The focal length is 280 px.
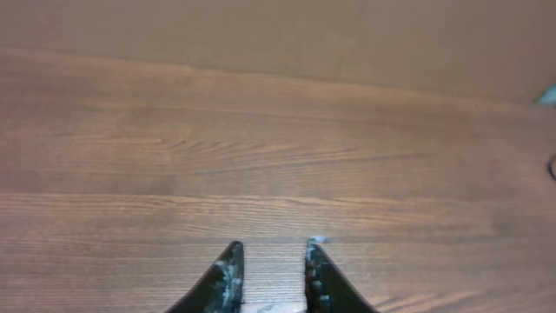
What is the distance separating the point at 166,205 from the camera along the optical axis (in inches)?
16.54

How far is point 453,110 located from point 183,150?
707 millimetres

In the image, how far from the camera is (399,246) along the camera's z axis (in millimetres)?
447

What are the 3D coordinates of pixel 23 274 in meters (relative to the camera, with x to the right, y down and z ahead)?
(-0.300, 0.137, 0.328)

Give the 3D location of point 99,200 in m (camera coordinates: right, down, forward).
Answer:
(-0.260, 0.063, 0.406)

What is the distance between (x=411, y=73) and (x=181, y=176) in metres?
0.66

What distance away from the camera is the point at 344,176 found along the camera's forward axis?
1.732 ft

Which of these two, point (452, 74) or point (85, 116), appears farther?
point (452, 74)

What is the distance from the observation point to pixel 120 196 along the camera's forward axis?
41.7cm

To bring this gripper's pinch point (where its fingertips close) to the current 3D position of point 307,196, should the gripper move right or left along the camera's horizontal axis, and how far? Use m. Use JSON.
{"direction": "right", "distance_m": 0.050}

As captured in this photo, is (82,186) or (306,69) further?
(306,69)

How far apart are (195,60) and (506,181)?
0.75m

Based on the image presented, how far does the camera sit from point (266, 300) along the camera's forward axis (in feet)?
1.18

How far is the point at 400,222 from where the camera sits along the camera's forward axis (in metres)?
0.48

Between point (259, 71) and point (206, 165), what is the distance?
33.4 centimetres

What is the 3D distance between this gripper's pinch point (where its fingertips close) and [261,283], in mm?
307

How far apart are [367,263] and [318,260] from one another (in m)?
0.38

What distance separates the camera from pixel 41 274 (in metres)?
0.33

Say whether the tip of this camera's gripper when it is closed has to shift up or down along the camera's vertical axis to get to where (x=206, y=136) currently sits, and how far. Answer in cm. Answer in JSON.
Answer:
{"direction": "up", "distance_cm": 7.3}

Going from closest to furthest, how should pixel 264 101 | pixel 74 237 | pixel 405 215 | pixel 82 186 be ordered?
pixel 74 237 → pixel 82 186 → pixel 405 215 → pixel 264 101

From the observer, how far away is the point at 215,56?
0.67 meters

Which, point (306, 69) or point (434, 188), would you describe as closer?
point (434, 188)

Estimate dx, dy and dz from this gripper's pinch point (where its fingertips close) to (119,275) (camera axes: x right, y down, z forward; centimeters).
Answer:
(-19.6, 11.2, 25.1)

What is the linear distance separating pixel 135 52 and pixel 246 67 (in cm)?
25.4

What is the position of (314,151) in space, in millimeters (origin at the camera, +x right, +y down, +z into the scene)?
(71, -10, 557)

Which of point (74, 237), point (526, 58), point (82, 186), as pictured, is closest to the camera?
point (74, 237)

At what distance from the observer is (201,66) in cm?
68.3
